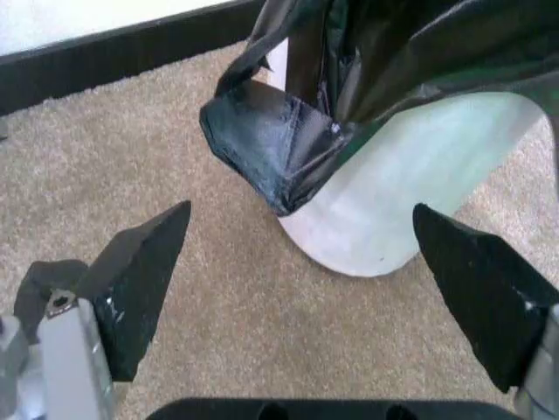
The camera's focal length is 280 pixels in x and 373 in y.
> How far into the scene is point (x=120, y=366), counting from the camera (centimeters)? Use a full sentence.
Measured from the camera, point (x=120, y=366) is 7.7 cm away.
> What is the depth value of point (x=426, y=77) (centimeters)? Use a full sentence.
The distance between the lens and point (x=426, y=77) is 13.8 cm.
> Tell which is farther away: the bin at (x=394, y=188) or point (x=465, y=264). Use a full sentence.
In terms of distance to the camera, between the bin at (x=394, y=188) and point (x=465, y=264) the larger belongs to the bin at (x=394, y=188).
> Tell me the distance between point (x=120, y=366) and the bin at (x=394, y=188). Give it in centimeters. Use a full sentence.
The vector from point (x=120, y=366) to the bin at (x=394, y=188) has a length of 19.0 cm.
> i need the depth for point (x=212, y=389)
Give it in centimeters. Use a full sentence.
The depth of point (x=212, y=389) is 23.9 cm.
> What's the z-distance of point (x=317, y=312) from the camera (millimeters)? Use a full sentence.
From the viewpoint of this photo, point (x=317, y=312) is 285 mm away.
